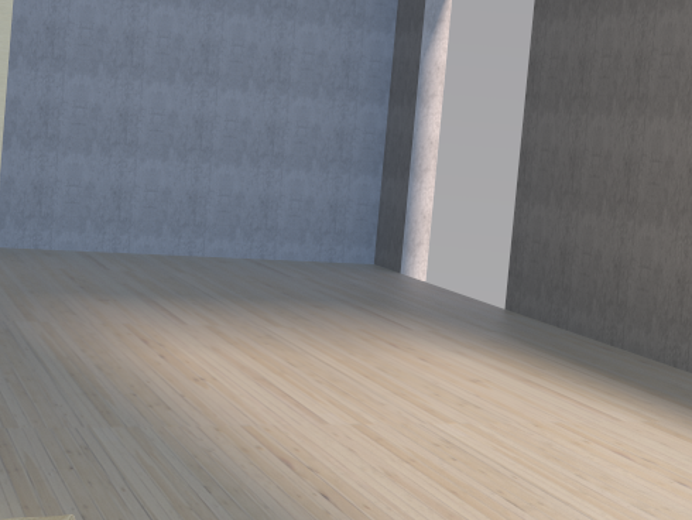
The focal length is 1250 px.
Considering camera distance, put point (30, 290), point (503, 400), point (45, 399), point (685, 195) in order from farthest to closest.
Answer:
point (30, 290)
point (685, 195)
point (503, 400)
point (45, 399)

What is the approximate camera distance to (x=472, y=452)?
3804 millimetres

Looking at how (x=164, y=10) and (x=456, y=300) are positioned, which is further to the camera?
(x=164, y=10)

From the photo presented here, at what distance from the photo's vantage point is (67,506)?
9.76 ft

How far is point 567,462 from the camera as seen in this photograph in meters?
3.79

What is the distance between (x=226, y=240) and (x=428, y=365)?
347 centimetres

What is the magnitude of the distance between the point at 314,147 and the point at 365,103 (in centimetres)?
48

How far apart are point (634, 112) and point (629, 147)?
0.57 ft

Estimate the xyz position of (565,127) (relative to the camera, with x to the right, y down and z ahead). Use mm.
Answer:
(1158, -696, 6557)

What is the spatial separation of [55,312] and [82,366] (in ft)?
3.77

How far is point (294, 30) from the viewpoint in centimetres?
837

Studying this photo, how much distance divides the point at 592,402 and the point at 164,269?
137 inches

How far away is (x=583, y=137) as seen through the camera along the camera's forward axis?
6389 mm

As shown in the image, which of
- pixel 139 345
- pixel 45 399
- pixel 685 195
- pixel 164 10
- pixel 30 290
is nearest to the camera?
pixel 45 399

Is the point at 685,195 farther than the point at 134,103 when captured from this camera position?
No

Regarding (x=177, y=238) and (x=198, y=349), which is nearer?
(x=198, y=349)

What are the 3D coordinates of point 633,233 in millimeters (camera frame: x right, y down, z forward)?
(1373, -125, 5964)

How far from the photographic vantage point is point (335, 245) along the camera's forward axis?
28.5 feet

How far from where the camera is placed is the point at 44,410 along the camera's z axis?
3862 millimetres

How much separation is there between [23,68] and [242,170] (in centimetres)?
156

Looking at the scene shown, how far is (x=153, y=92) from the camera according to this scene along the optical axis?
808 cm

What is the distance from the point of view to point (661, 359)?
18.8ft

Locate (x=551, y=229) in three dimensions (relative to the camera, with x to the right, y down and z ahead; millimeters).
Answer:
(1094, -163, 6651)
